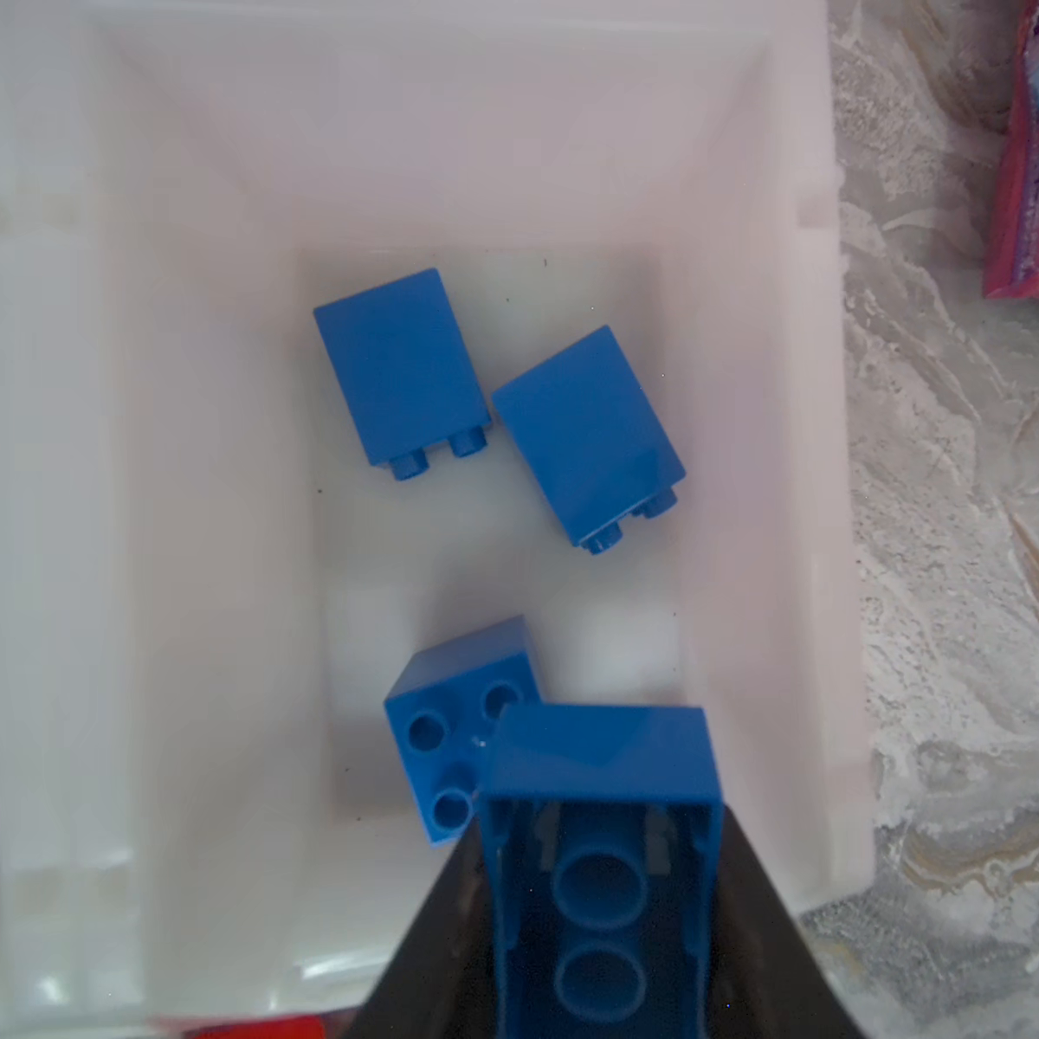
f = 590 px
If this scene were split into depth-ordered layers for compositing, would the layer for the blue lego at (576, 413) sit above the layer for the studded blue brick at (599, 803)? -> No
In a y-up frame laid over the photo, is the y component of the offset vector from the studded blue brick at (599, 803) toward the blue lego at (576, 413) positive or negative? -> Positive
